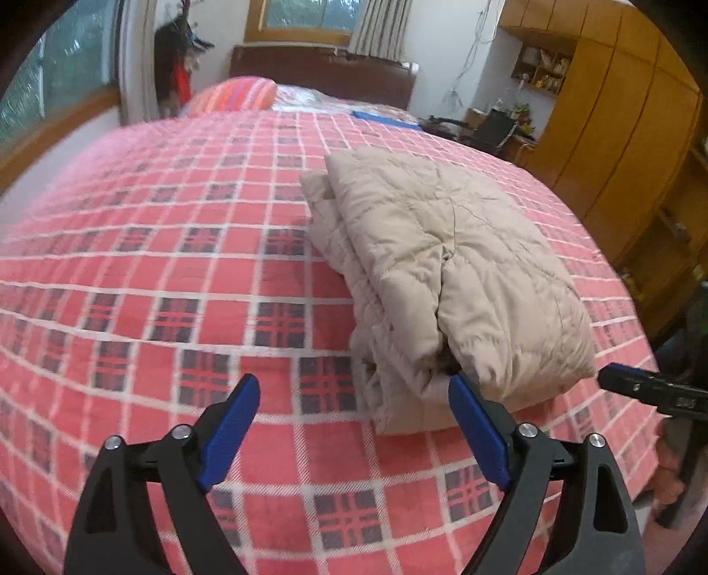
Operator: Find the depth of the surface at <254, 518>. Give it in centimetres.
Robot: 10.8
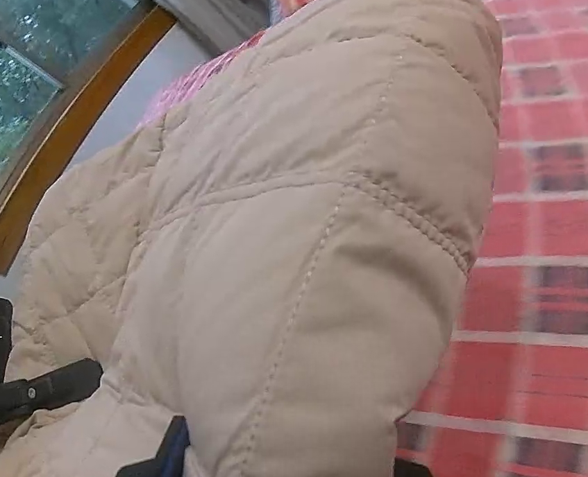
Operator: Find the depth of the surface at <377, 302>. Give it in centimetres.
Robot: 8.4
